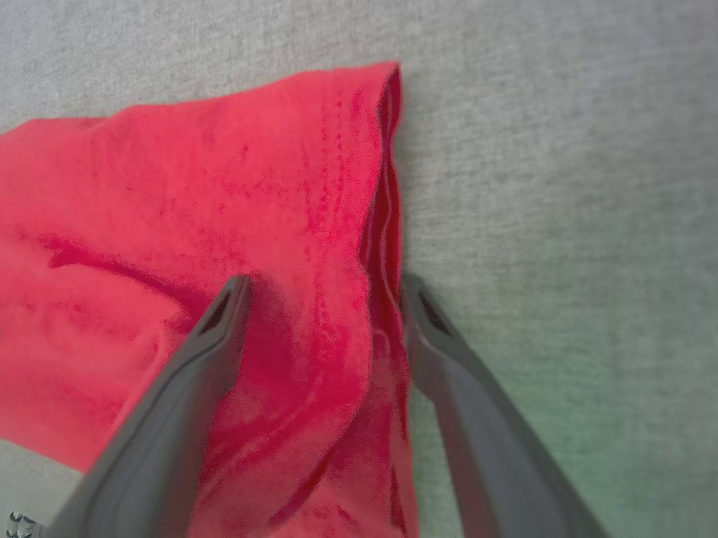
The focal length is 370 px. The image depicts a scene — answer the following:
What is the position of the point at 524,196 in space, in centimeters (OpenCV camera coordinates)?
(3.9, -1.7, 9.0)

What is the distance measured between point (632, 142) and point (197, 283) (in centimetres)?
12.0

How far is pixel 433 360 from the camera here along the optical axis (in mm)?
81

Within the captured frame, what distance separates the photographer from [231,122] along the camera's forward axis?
0.101 meters

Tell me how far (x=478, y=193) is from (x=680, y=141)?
0.137 ft

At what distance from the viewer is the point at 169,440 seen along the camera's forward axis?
0.196 ft

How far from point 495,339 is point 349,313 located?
0.119 ft

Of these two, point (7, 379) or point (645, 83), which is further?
point (7, 379)

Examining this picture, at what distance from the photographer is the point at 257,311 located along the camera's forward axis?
108 millimetres

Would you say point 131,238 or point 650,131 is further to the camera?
point 131,238

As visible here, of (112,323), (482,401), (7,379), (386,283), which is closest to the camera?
(482,401)

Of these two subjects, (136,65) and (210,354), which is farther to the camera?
(136,65)

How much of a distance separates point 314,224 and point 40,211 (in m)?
0.115

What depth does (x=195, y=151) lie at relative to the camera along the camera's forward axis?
0.105 metres

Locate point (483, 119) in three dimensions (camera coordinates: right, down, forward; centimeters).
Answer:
(3.0, -3.7, 9.2)

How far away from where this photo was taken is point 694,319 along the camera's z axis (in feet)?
0.270

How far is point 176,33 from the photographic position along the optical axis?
0.391 feet

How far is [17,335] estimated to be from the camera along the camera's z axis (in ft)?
0.459

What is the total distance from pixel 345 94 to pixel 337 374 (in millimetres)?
73

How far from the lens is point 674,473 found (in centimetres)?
8.5

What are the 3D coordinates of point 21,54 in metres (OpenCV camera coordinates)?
(-0.161, -0.104, 0.151)

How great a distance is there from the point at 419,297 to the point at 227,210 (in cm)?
6.1

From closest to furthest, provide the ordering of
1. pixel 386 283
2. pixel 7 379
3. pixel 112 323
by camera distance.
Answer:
pixel 386 283 → pixel 112 323 → pixel 7 379
